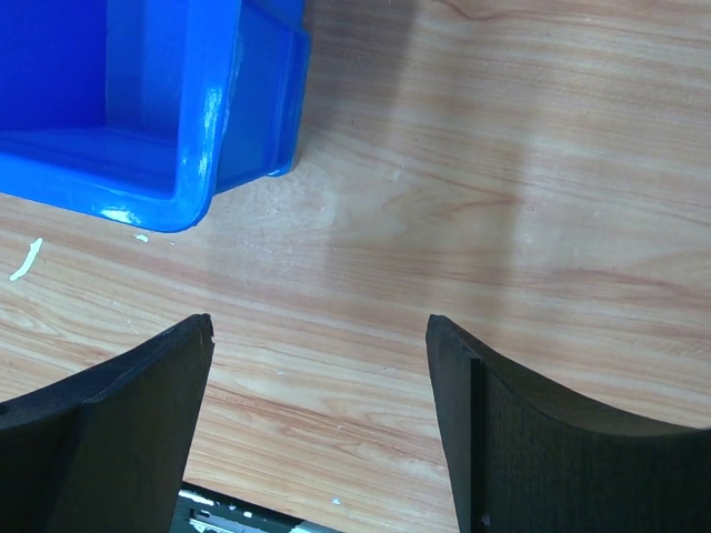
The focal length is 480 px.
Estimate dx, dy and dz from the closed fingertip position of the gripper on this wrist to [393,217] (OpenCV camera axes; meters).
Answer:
(0.027, -0.039, 0.047)

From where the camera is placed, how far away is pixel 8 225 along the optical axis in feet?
0.765

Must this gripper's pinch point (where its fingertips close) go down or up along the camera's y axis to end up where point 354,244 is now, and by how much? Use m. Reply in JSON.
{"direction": "up", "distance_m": 0.028}

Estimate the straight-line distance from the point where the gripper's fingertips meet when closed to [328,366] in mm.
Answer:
79

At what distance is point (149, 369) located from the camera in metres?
0.099

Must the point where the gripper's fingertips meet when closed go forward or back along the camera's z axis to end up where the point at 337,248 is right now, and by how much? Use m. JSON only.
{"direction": "forward", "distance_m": 0.055}

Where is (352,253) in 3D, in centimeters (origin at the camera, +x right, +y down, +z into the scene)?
(-0.1, -0.5, 20.4)

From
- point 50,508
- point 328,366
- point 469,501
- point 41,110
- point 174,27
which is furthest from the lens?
point 328,366

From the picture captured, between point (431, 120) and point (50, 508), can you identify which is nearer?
point (50, 508)

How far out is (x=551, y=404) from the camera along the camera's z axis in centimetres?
8.0

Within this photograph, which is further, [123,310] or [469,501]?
[123,310]

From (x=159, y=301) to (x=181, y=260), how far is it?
0.026 metres

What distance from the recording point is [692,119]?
0.547 feet

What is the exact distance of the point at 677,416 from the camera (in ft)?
0.653

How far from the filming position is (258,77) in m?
0.144

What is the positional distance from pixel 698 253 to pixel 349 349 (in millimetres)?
141

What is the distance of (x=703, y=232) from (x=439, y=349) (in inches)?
4.65

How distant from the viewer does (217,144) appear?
0.113 meters

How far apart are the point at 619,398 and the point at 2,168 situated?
233mm

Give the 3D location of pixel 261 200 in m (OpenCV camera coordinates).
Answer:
(-0.041, -0.028, 0.204)

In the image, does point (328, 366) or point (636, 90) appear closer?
point (636, 90)

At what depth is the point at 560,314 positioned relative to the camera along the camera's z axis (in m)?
0.195

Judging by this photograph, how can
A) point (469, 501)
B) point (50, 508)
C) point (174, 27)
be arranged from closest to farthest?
point (50, 508), point (469, 501), point (174, 27)

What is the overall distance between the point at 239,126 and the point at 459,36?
8.8 cm

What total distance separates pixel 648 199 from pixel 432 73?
0.298 feet

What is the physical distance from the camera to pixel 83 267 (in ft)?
0.761

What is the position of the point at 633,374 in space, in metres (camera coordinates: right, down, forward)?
(0.113, 0.044, 0.197)
